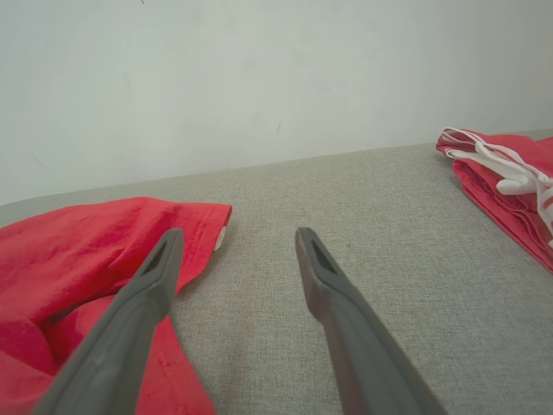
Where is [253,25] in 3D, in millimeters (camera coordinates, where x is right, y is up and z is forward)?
(-36, 280, 428)

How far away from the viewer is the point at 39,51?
0.463 meters

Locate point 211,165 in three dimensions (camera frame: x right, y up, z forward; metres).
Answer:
(-0.130, 0.084, 0.557)

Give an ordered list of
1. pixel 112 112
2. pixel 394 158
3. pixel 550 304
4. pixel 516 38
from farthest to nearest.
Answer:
1. pixel 112 112
2. pixel 516 38
3. pixel 394 158
4. pixel 550 304

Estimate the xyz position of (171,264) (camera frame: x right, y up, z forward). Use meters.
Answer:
(-0.033, -0.018, 0.087)

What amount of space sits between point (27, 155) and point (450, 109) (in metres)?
0.850

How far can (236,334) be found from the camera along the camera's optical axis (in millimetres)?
165

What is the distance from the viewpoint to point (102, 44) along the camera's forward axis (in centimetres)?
45.3

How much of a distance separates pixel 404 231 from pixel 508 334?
3.43 inches

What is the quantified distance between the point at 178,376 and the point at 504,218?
23.4 cm

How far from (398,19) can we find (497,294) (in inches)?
16.01

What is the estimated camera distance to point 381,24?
16.47 inches

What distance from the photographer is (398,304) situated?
16.8 cm

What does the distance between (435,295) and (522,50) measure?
46.0 centimetres

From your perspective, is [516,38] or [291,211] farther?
[516,38]

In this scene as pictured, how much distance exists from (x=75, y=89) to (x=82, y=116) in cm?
5.3

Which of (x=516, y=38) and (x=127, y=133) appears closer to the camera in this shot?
(x=516, y=38)

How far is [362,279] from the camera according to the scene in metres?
0.185

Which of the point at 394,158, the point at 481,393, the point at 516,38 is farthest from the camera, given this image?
the point at 516,38

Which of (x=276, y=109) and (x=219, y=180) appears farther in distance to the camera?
(x=276, y=109)

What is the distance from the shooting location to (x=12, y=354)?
120mm

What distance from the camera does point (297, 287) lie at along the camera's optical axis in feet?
0.612

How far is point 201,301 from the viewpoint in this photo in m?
0.188
